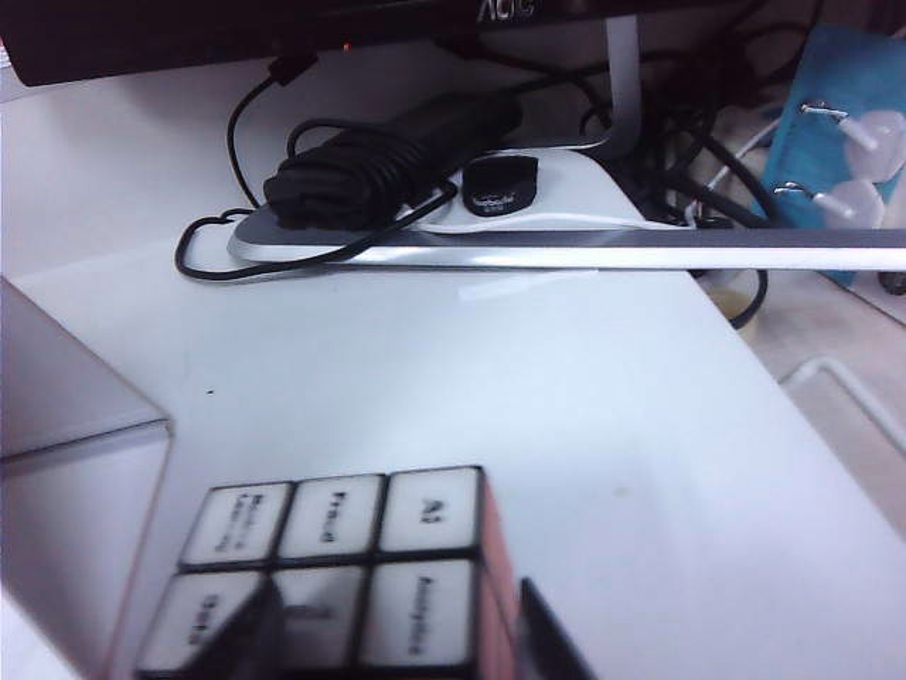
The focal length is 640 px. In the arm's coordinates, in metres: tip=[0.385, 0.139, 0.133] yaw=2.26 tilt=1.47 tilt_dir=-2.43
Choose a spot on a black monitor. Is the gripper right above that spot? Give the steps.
Black monitor: at (58, 41)
Where the gripper would land: (407, 601)
Offset right in the picture ≈ -0.193 m
Offset up in the picture ≈ 0.293 m
Picture right, in the arm's axes = (cos(yaw), sin(yaw)) = (cos(2.26), sin(2.26)) = (-0.636, 0.772)
Picture up, in the arm's axes = (-sin(yaw), cos(yaw)) = (-0.772, -0.636)
Move = offset right * picture right + offset up * picture up = -0.193 * (-0.636, 0.772) + 0.293 * (-0.772, -0.636) = (-0.103, -0.335) m
Target = tip + move = (0.385, 0.139) + (-0.103, -0.335) = (0.282, -0.196) m
Distance to move = sqrt((-0.103)^2 + (-0.335)^2) = 0.350 m
Lined up (within 0.02 m)? 0.350 >= 0.02, so no
